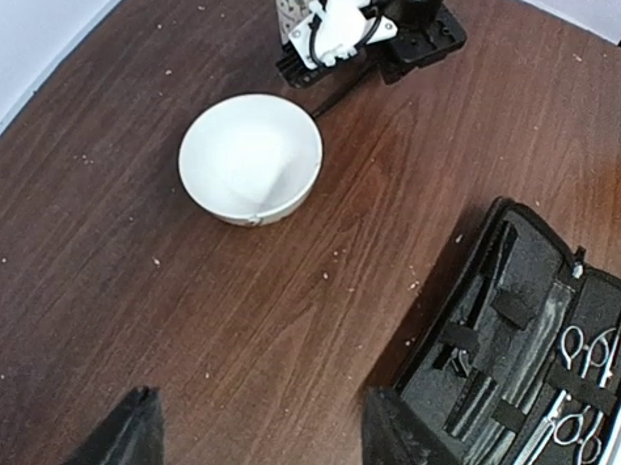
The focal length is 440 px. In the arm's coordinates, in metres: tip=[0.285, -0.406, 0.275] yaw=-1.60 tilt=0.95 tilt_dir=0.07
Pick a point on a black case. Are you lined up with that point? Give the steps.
Black case: pixel (474, 390)
Spot straight below the gripper: (303, 409)
Offset right in the image ≈ 0.137 m
Offset up in the image ≈ 0.003 m
Image right, in the arm's axes = (cos(yaw), sin(yaw)) = (cos(-1.60), sin(-1.60)) = (-0.029, -1.000)
Image up, in the arm's axes = (-sin(yaw), cos(yaw)) = (1.000, -0.029)
Move = offset right * image right + offset up * image up = 0.137 * (-0.029, -1.000) + 0.003 * (1.000, -0.029) = (-0.001, -0.137) m
Target = tip + move = (0.285, -0.406) + (-0.001, -0.137) = (0.284, -0.543) m
Distance to move = sqrt((-0.001)^2 + (-0.137)^2) = 0.137 m
Lined up (within 0.02 m)? 0.137 >= 0.02, so no
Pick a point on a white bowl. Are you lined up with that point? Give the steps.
White bowl: pixel (250, 152)
Spot straight below the gripper: (303, 409)
Offset right in the image ≈ -0.042 m
Offset up in the image ≈ 0.226 m
Image right, in the arm's axes = (cos(yaw), sin(yaw)) = (cos(-1.60), sin(-1.60)) = (-0.029, -1.000)
Image up, in the arm's axes = (-sin(yaw), cos(yaw)) = (1.000, -0.029)
Move = offset right * image right + offset up * image up = -0.042 * (-0.029, -1.000) + 0.226 * (1.000, -0.029) = (0.227, 0.035) m
Target = tip + move = (0.285, -0.406) + (0.227, 0.035) = (0.512, -0.371) m
Distance to move = sqrt(0.227^2 + 0.035^2) = 0.230 m
Lined up (within 0.02 m)? 0.230 >= 0.02, so no
